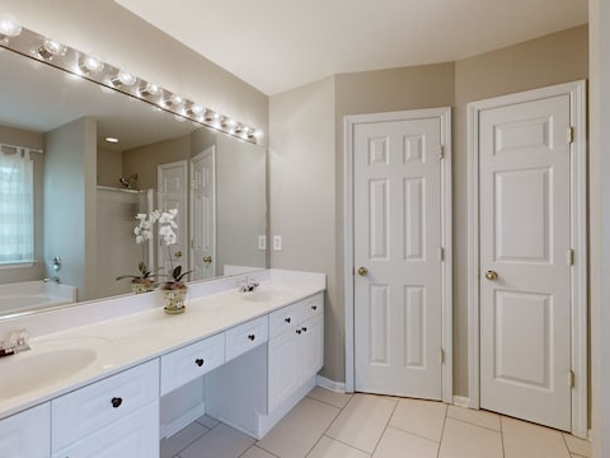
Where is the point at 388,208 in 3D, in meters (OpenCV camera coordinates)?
(0.61, -0.16, 2.33)

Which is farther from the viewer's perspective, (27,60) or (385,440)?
(385,440)

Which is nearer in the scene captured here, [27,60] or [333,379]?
[27,60]

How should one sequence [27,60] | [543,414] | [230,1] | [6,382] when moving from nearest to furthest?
[6,382]
[27,60]
[230,1]
[543,414]

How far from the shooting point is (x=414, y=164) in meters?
2.28

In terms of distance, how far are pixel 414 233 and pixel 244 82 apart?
69.8 inches

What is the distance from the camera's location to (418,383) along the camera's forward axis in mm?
2300

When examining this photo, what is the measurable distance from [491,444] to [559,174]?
1.65 metres

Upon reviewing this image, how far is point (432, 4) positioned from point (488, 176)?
110 centimetres

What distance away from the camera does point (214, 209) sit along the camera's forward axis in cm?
221

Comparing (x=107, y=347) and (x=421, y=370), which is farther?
(x=421, y=370)

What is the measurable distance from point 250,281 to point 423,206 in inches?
55.1

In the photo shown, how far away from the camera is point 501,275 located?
213 cm

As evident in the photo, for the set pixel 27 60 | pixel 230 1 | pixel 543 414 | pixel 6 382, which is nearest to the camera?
pixel 6 382

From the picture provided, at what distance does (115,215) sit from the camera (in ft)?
5.13

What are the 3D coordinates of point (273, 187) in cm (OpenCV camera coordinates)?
(-28, -36, 263)

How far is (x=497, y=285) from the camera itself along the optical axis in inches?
84.3

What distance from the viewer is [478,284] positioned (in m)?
2.18

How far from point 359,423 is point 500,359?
40.6 inches

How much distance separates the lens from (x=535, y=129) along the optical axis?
80.0 inches

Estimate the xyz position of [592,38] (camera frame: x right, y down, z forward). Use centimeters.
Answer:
(104, -69, 120)

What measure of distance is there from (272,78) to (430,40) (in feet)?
3.66

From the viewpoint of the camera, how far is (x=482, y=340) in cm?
218
